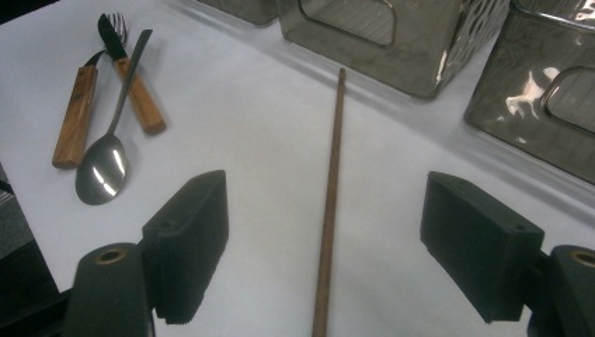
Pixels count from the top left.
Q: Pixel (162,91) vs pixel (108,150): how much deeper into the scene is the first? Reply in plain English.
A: Along the optical axis, pixel (162,91) is offset behind pixel (108,150) by 45 mm.
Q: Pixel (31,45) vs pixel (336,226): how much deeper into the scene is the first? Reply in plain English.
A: Along the optical axis, pixel (31,45) is offset behind pixel (336,226) by 157 mm.
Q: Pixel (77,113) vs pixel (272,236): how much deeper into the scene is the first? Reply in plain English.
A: Along the optical axis, pixel (77,113) is offset behind pixel (272,236) by 62 mm.
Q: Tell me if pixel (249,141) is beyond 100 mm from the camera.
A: yep
